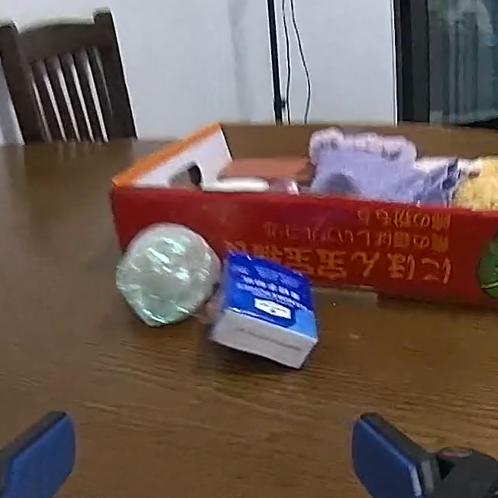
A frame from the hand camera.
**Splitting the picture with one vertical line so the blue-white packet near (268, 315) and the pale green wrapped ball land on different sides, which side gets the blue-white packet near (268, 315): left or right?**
Right.

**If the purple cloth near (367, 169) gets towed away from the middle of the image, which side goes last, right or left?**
Left.

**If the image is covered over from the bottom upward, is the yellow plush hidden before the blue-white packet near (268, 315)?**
No.

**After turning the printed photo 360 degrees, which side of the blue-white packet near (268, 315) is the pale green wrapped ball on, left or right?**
Left.

